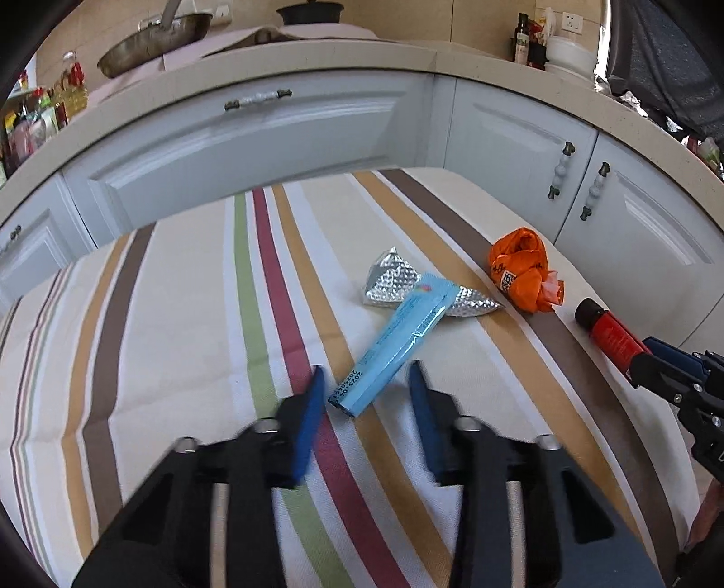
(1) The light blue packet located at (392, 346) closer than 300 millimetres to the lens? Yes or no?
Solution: yes
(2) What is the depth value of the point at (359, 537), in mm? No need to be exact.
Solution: 82 millimetres
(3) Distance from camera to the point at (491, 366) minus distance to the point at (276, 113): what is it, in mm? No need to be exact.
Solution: -264 millimetres
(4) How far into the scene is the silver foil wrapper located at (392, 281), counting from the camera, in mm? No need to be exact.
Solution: 149 millimetres
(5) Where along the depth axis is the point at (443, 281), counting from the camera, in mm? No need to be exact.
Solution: 146 millimetres
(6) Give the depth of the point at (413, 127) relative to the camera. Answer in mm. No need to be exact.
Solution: 569 millimetres
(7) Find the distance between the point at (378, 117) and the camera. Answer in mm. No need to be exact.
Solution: 508 millimetres
